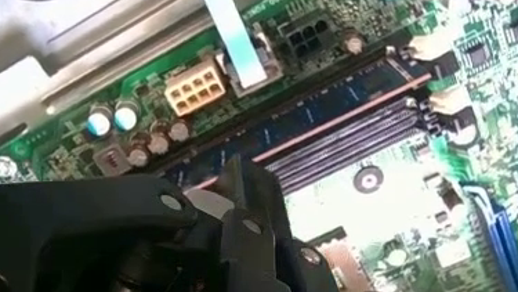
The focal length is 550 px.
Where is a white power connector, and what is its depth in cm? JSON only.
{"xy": [196, 90], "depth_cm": 18.1}
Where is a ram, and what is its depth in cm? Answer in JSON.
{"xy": [319, 116], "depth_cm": 16.8}
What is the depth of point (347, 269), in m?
0.23
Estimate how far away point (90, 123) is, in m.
0.19
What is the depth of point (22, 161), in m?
0.20
